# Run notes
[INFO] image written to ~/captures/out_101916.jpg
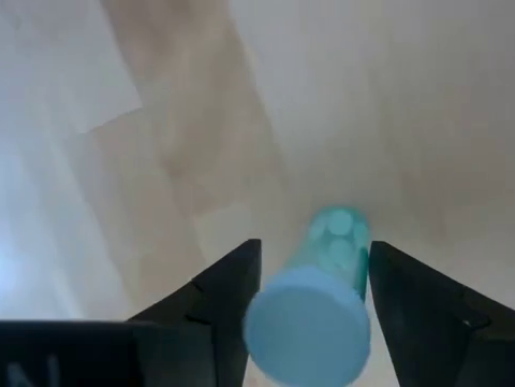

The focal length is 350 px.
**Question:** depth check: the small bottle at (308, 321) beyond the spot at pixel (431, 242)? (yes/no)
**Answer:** no

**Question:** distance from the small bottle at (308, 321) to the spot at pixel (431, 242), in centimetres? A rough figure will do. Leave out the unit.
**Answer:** 7

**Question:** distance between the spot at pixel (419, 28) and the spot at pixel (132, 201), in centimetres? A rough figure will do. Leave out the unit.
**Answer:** 13

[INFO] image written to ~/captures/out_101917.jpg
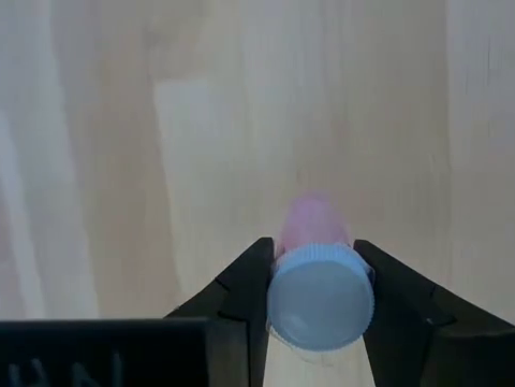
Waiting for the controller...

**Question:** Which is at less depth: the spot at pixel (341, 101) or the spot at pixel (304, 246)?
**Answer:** spot at pixel (304, 246)

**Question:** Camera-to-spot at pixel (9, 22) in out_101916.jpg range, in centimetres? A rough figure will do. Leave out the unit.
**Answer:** 16

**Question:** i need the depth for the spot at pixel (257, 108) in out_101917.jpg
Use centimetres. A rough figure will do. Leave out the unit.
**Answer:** 17

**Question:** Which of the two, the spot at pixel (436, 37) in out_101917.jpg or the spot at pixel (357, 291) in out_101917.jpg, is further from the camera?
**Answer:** spot at pixel (436, 37) in out_101917.jpg

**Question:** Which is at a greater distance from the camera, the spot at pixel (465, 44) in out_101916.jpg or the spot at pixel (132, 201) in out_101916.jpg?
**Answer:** spot at pixel (132, 201) in out_101916.jpg

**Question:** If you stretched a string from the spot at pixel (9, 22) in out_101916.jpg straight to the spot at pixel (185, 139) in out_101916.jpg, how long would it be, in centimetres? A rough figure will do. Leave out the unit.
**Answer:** 9

